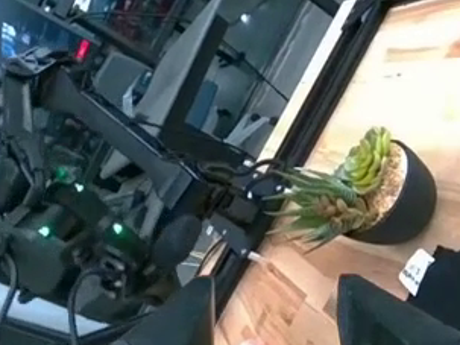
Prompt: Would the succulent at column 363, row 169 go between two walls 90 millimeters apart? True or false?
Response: true

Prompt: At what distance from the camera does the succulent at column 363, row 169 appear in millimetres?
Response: 459 millimeters

